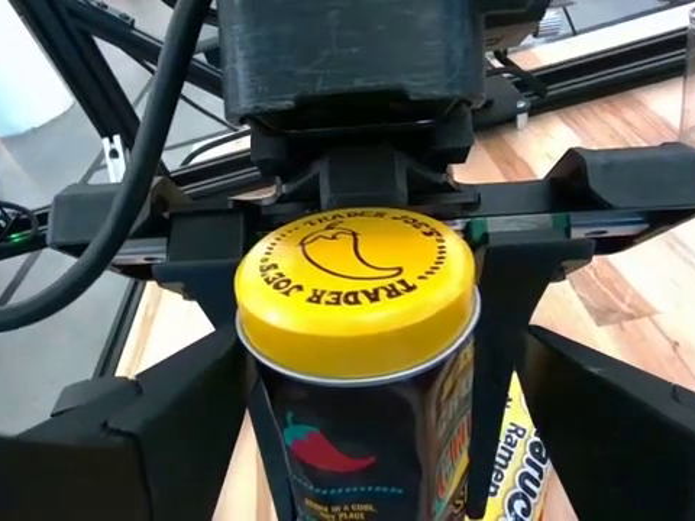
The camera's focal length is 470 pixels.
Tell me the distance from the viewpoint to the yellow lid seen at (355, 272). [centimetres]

Around 8.8 centimetres.

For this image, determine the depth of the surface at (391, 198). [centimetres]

Around 12.0 centimetres.

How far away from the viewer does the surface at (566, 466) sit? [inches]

Around 3.4 inches.

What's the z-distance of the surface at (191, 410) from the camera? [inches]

Around 2.9 inches.

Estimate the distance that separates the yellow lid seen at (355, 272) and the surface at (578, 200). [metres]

Around 0.077 metres.

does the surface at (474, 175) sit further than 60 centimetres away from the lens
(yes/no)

No.

